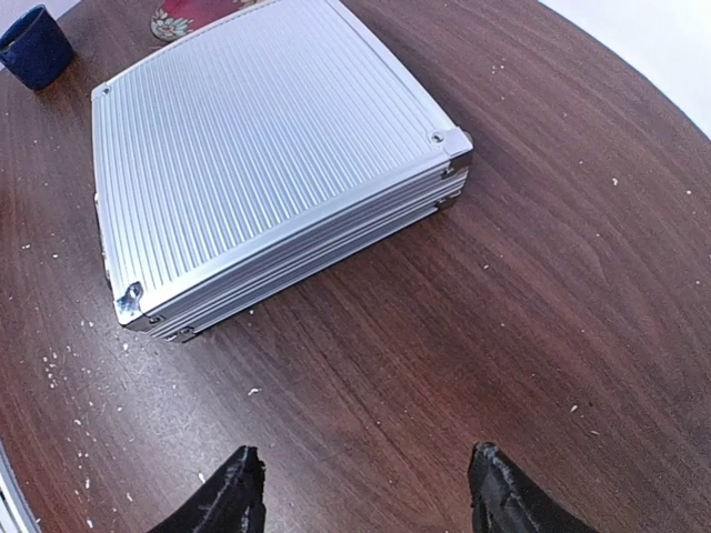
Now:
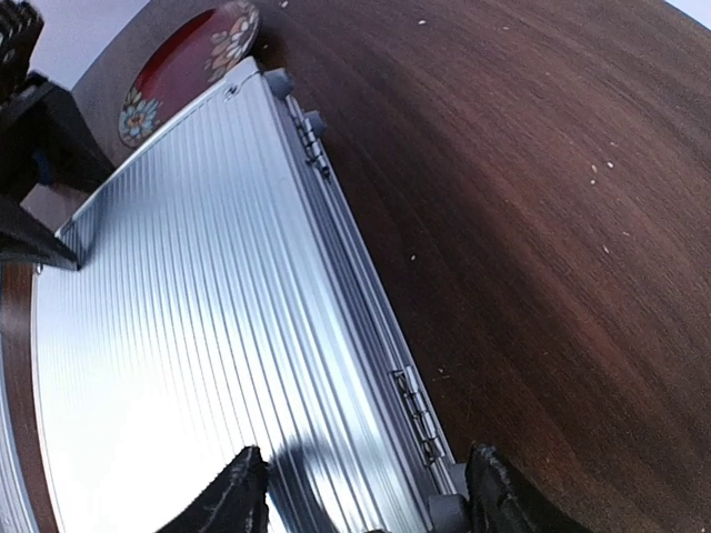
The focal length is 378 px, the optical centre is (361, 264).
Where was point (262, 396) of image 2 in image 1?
[365, 97]
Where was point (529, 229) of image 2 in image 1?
[464, 89]
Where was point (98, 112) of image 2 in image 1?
[107, 31]
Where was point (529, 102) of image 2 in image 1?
[461, 40]
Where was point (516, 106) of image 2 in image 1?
[454, 41]
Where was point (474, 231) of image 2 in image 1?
[435, 88]
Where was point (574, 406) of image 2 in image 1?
[501, 161]
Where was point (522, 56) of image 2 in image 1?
[457, 20]
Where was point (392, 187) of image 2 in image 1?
hidden
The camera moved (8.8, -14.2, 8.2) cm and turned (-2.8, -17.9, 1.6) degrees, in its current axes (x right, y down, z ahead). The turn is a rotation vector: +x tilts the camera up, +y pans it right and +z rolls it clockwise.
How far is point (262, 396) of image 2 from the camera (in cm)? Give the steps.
Match in image 1: (365, 97)
Lens distortion: too large to triangulate
Depth ≈ 10.1 cm
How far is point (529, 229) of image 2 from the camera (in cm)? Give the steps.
Match in image 1: (464, 89)
Lens distortion: too large to triangulate
Depth ≈ 14.6 cm
